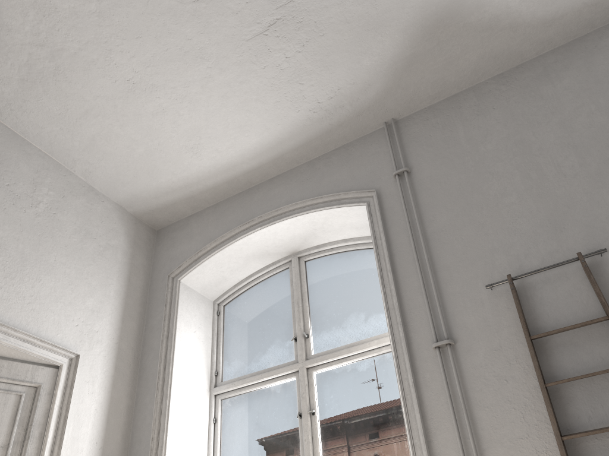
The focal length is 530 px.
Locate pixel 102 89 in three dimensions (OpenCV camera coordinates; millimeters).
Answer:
(-1447, -1028, 3780)

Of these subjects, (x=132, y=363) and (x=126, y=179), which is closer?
(x=132, y=363)

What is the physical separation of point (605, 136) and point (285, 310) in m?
2.67

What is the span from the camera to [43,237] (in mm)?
3922

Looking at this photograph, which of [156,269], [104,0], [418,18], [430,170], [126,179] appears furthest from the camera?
[156,269]

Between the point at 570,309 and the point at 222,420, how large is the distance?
275cm

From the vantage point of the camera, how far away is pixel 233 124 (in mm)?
4132

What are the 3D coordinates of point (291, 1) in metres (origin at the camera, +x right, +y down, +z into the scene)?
(-0.08, -1.47, 3.35)

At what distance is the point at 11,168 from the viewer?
3883 mm

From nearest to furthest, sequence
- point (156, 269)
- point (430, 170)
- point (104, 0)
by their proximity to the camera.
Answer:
point (104, 0), point (430, 170), point (156, 269)

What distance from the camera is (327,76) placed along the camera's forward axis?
151 inches

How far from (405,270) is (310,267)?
1.27 metres

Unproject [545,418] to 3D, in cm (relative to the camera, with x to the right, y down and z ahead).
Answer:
(120, 93, 263)

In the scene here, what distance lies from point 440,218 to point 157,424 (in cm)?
252

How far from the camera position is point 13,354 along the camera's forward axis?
3485 millimetres

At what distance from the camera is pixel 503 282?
3031 mm

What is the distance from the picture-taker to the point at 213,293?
4.84m

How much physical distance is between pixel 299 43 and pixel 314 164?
3.69ft

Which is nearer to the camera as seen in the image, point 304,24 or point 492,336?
point 492,336

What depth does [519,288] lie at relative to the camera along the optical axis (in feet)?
9.93

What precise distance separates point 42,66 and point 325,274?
261 cm

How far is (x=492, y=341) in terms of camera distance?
2.96 m

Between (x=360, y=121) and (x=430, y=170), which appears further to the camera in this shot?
(x=360, y=121)
